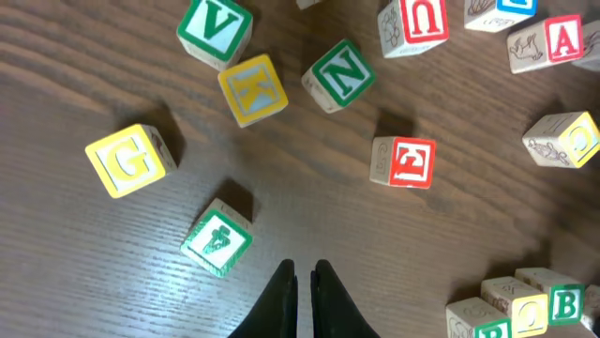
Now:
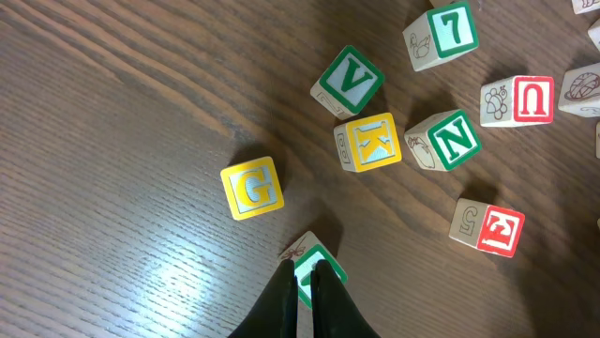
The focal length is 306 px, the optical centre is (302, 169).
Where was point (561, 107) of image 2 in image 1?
[466, 25]
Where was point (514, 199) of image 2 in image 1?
[432, 130]
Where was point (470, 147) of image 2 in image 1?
[363, 79]
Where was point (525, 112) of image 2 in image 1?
[417, 31]
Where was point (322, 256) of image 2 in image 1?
[220, 221]
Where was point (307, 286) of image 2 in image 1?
[211, 255]
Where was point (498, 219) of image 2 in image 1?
[407, 150]
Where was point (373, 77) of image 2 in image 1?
[239, 18]
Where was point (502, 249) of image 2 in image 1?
[416, 181]
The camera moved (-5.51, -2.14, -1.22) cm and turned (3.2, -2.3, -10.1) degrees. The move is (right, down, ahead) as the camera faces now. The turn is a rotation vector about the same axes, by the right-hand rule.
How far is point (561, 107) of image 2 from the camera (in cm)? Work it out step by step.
Match in image 1: (466, 25)
Lens distortion: small
With the camera's turn undone = (466, 25) rotated by (-3.2, 2.3, 10.1) degrees = (500, 74)
Disparity in x = 500 - 561 = -61 px
Pixels from centre = 500 - 302 = 198 px
Depth = (focal length · move right - pixels from centre · move ahead) / disparity = (306 · (-5.51) - 198 · (-1.22)) / (-61) = (-1686.06 - (-241.56)) / (-61) = -1444.5 / (-61) = 23.7 cm
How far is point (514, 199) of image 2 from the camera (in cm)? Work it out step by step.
Match in image 1: (432, 130)
Lens distortion: small
With the camera's turn undone = (432, 130) rotated by (-3.2, 2.3, 10.1) degrees = (450, 171)
Disparity in x = 450 - 514 = -64 px
Pixels from centre = 450 - 302 = 148 px
Depth = (focal length · move right - pixels from centre · move ahead) / disparity = (306 · (-5.51) - 148 · (-1.22)) / (-64) = (-1686.06 - (-180.56)) / (-64) = -1505.5 / (-64) = 23.5 cm
